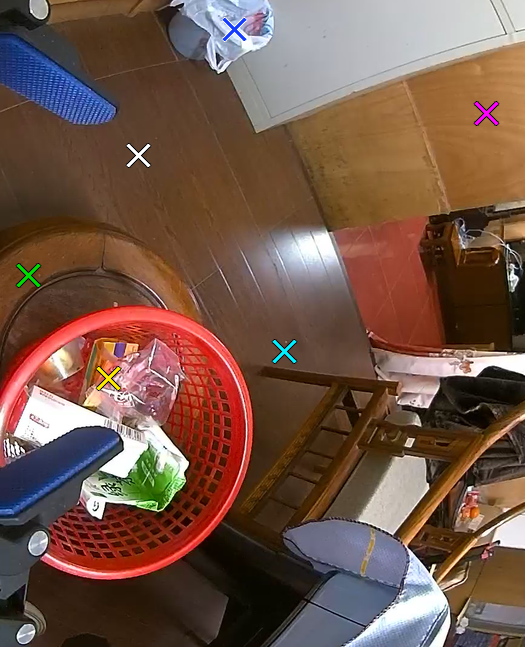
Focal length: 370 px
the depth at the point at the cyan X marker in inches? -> 49.5 inches
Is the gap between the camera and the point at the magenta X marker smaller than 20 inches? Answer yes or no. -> No
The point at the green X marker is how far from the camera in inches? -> 12.6 inches
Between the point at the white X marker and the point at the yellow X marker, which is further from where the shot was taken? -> The point at the white X marker
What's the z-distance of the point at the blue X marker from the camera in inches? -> 28.5 inches
